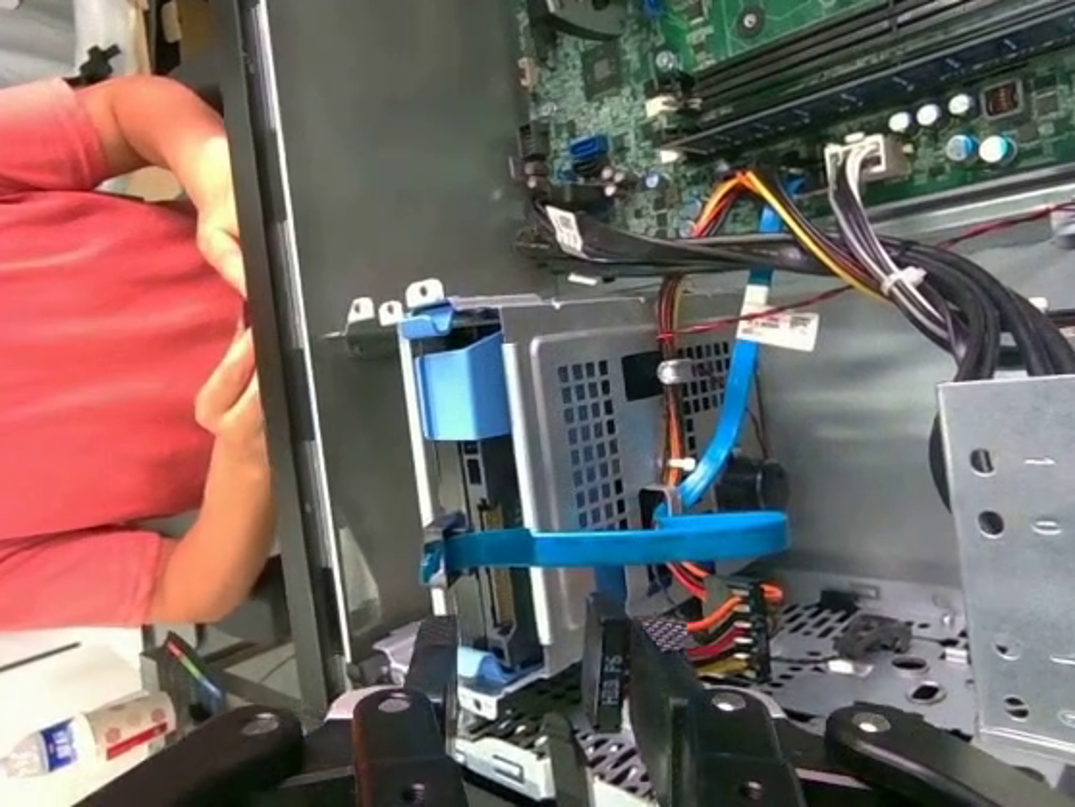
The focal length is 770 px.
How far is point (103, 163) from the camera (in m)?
0.74
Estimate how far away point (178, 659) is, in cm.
111.8
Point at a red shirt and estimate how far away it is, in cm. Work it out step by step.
Location: (20, 365)
Opposite edges: (62, 83), (62, 624)
Span in the image = 624 - 83 = 541 px
Physical span: about 50.6 cm
Distance = focal length * physical span / span in the image = 770 * 50.6 / 541 = 72.0 cm
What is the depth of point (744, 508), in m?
0.28
